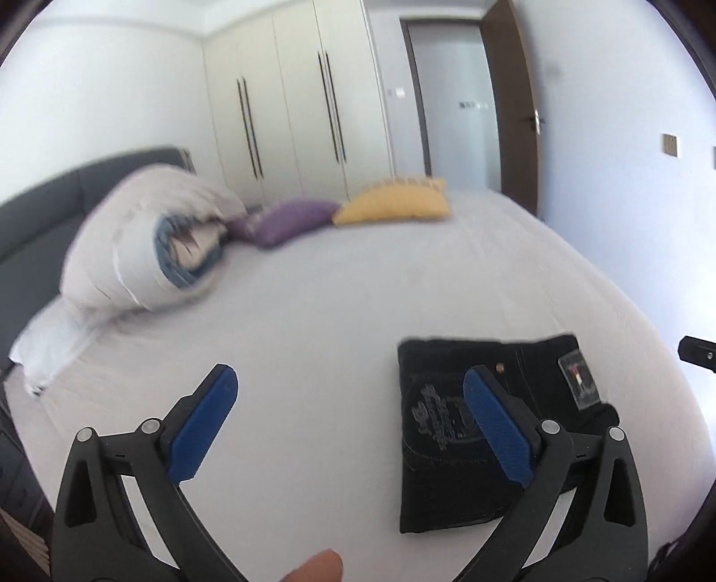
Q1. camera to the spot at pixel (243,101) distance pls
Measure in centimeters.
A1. Depth: 186.4 cm.

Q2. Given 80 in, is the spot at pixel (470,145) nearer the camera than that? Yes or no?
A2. No.

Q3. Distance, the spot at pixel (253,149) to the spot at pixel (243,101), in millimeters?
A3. approx 488 mm

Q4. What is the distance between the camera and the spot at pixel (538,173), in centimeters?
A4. 191.8 cm or so.

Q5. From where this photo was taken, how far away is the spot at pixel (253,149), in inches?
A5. Approximately 85.4 in.

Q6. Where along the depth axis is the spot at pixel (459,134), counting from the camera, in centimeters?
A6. Estimated at 308.4 cm.

